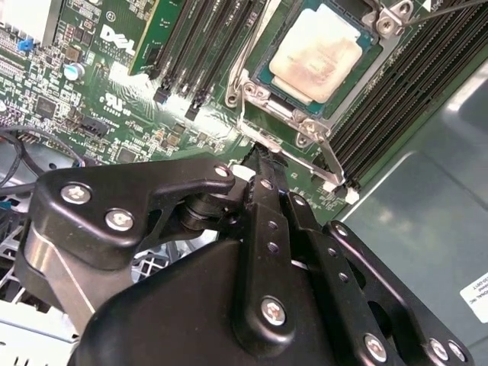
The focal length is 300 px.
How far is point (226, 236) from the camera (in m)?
0.110
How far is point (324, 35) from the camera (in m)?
0.166
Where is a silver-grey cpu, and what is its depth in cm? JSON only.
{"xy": [316, 52], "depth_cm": 17.0}
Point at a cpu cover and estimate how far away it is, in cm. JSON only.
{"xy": [282, 107], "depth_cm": 19.0}
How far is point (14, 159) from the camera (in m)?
0.220
